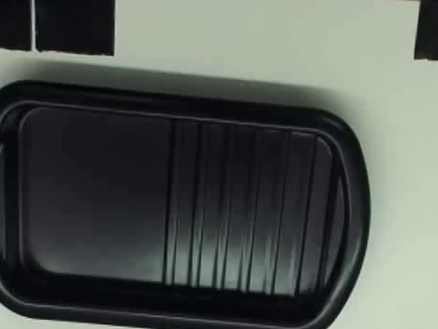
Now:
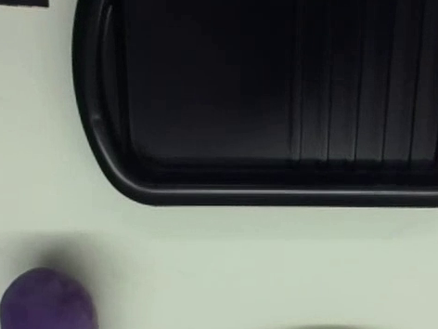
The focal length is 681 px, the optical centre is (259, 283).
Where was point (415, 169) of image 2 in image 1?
[275, 303]
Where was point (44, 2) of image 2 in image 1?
out of view
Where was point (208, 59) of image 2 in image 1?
[92, 192]
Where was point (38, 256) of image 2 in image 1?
out of view
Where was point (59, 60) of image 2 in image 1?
out of view
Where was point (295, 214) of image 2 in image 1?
out of view
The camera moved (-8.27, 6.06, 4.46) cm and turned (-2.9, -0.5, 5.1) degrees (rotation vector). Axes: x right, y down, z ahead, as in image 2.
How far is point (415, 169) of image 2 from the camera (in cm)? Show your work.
In image 1: (275, 303)
Lens distortion: small
With the camera's turn undone = (275, 303) rotated by (2.9, 0.5, -5.1) degrees = (281, 267)
Parallax in x = 281 − 415 = -134 px
Pixels from centre = 281 − 259 = 22 px
Depth = (focal length × move right − pixels from centre × move ahead) / parallax = (681 × (-8.27) − 22 × 4.46) / (-134) = (-5631.87 − 98.12) / (-134) = -5729.99 / (-134) = 42.8 cm
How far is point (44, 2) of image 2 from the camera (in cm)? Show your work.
In image 1: out of view, so can't triangulate
Estimated depth ≈ 40.0 cm
